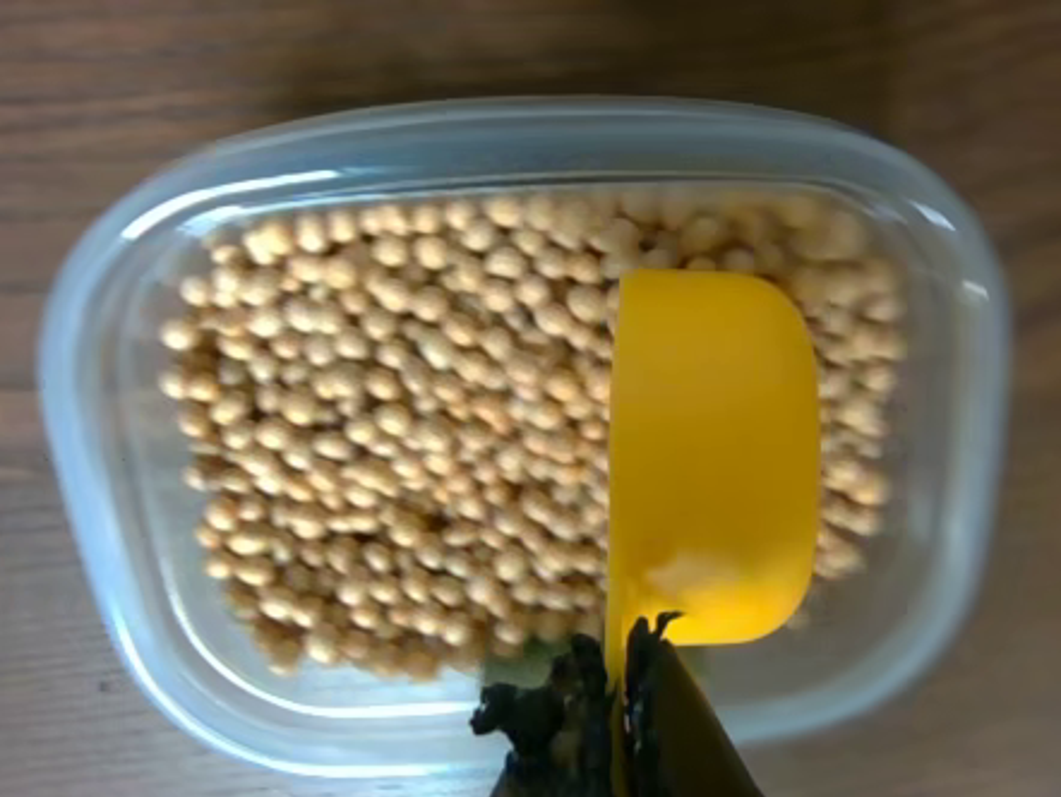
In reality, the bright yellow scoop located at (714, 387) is 3.2 cm wide.
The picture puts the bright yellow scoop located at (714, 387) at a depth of 11.3 cm.
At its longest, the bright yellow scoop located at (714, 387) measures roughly 5.7 cm.
